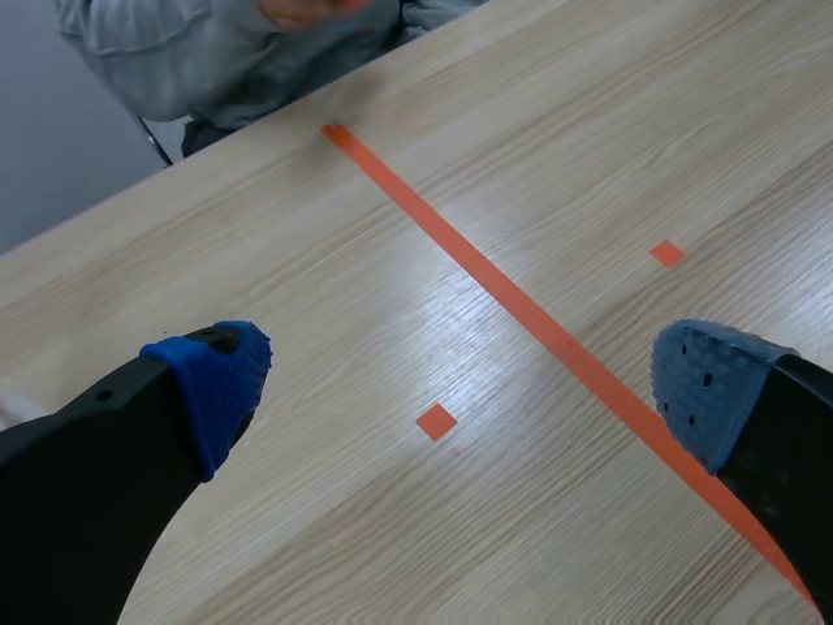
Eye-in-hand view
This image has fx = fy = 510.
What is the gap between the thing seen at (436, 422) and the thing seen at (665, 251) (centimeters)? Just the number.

20

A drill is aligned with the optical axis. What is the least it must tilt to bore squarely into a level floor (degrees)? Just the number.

34

